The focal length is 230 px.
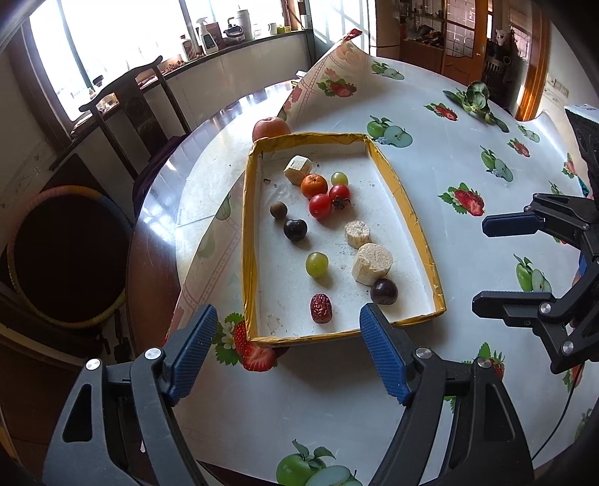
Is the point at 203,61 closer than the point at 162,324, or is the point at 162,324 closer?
the point at 162,324

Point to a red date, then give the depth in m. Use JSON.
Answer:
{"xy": [321, 307], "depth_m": 0.208}

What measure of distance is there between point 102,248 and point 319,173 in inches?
47.43

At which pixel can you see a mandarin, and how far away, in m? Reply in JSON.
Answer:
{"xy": [313, 186], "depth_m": 0.288}

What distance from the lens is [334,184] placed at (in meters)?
0.302

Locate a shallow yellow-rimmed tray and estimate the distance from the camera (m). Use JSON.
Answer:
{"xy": [412, 224], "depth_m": 0.239}

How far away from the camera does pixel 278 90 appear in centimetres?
64.9

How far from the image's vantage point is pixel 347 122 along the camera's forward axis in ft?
1.298

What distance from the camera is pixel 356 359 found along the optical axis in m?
0.198

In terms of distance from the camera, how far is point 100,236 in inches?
35.41

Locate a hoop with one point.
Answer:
(67, 254)

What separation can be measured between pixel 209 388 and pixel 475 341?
286 millimetres

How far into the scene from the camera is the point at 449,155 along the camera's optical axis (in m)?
0.331

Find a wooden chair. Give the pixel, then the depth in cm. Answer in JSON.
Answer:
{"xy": [124, 108], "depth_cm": 70.0}

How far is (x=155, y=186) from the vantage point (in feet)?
1.471

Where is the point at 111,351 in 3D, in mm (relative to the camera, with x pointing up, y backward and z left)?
(-645, -981, 1077)

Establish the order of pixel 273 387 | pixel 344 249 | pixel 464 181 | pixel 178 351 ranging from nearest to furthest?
pixel 178 351 < pixel 273 387 < pixel 344 249 < pixel 464 181

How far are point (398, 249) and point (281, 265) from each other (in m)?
0.138

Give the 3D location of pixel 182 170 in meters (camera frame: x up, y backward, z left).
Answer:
(0.170, -0.463, 0.240)

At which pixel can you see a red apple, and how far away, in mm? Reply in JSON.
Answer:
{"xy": [270, 127], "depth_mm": 336}

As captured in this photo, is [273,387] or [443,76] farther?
[443,76]

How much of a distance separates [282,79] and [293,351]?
176.6cm

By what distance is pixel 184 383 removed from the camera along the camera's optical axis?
6.6 cm
